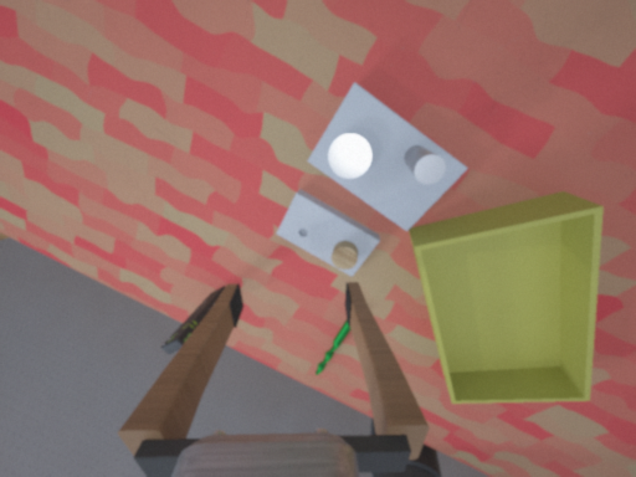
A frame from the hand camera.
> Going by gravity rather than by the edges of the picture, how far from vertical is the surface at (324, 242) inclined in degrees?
approx. 90°
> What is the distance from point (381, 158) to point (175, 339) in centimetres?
approx. 20.9 centimeters
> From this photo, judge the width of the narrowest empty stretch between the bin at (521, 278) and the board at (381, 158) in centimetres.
approx. 0.5 centimeters
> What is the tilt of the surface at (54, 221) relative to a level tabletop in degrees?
approx. 0°
